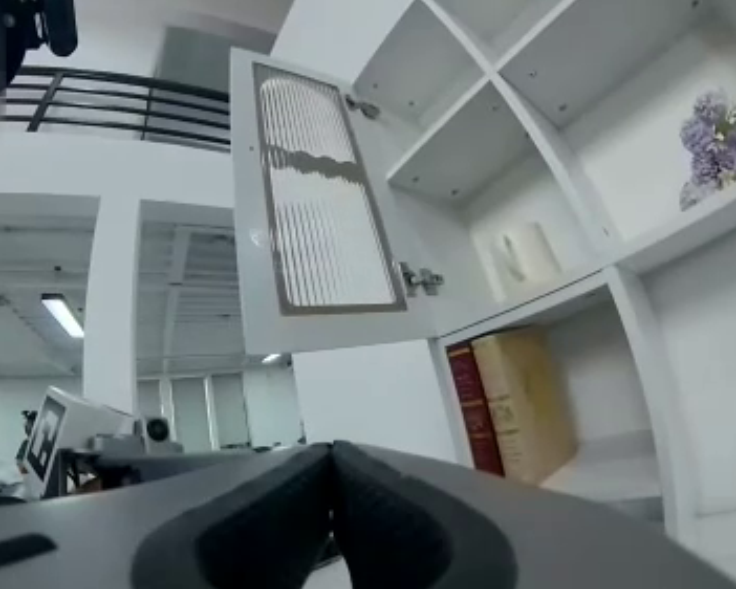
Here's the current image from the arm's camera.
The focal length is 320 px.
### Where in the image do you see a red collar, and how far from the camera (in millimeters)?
Not found

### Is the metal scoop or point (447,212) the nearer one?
Not in view

### What distance is the cup from the camera at?
409 mm

